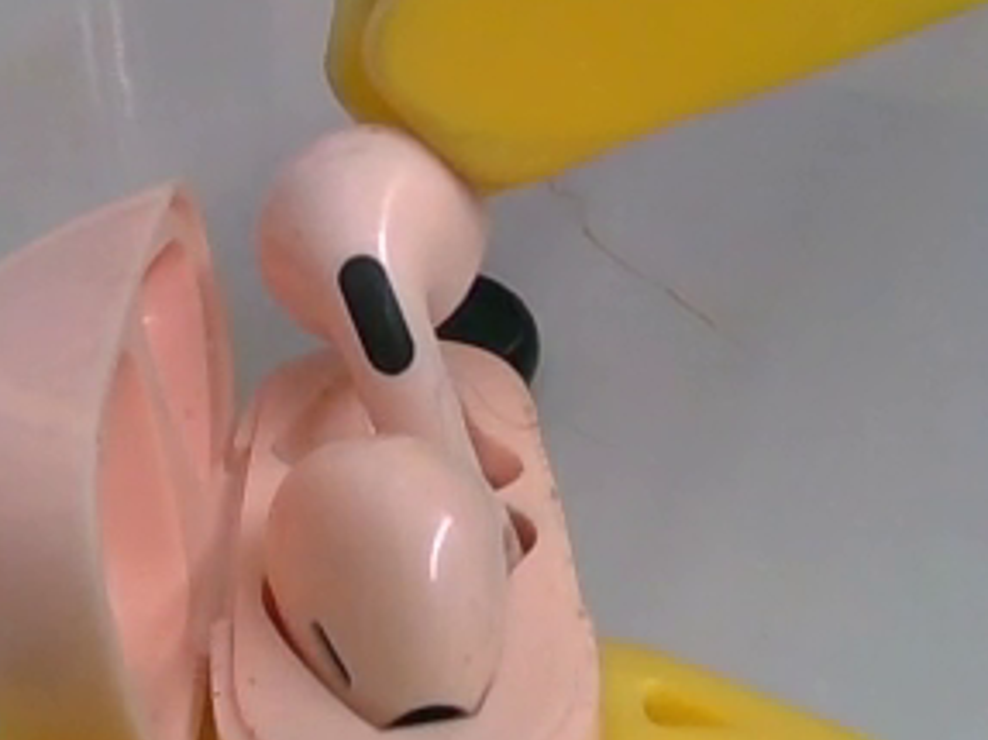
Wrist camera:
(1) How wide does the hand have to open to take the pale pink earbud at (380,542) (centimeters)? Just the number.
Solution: 1.3
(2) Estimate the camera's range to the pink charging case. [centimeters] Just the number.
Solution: 6.5
